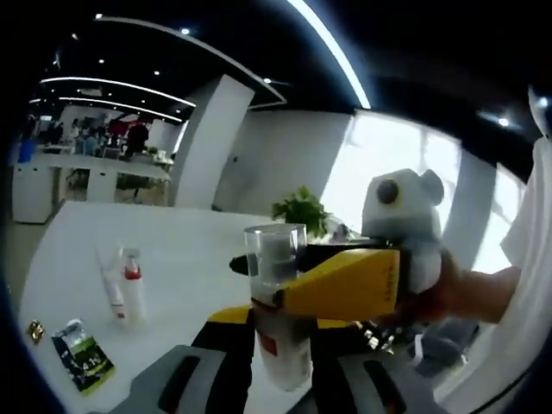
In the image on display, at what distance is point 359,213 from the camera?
222.9 centimetres

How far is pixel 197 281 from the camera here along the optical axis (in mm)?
504

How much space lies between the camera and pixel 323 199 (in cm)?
250.2

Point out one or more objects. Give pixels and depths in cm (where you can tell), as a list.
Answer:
- white table (180, 250): 62.1 cm
- clear cap (273, 253)
- white pump bottle (278, 345): 8.7 cm
- red-collared bottle (132, 283): 24.4 cm
- white tube (112, 289)

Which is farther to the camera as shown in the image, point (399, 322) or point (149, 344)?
point (149, 344)

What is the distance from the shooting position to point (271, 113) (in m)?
3.036

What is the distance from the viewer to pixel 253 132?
3230 mm

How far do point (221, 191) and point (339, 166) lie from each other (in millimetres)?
2400

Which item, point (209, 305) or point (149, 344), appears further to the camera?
point (209, 305)

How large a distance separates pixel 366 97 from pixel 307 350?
2434 millimetres

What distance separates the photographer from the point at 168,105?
3726 millimetres

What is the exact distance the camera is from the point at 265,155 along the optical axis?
9.962 ft

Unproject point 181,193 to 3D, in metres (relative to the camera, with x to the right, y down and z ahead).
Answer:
(-1.539, -0.478, 2.391)

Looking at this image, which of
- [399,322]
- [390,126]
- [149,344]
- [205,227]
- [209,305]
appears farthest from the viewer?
[390,126]

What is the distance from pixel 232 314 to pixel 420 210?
0.500 ft

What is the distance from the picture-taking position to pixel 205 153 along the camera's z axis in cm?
241.8

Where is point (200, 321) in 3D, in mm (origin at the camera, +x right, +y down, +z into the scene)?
(-203, 231, 365)

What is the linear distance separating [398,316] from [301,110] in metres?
3.302
